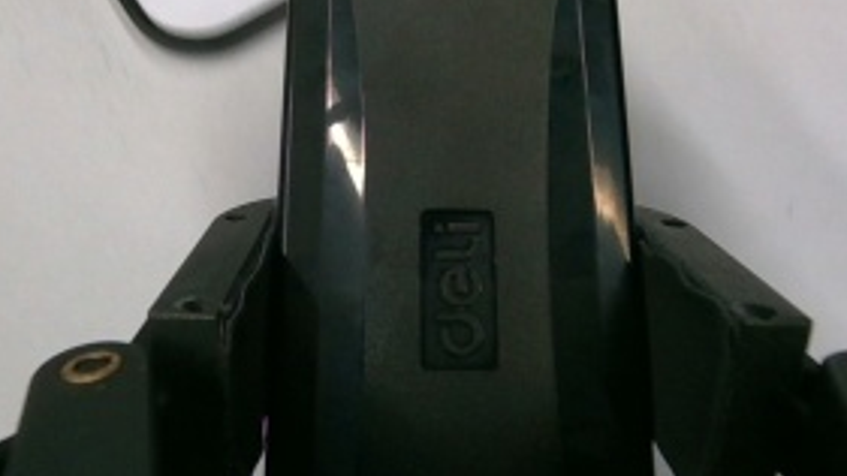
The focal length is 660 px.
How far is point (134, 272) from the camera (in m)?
0.145
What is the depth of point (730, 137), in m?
0.148
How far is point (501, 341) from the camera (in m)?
0.075
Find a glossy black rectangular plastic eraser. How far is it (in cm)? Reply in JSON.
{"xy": [462, 387], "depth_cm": 7.4}
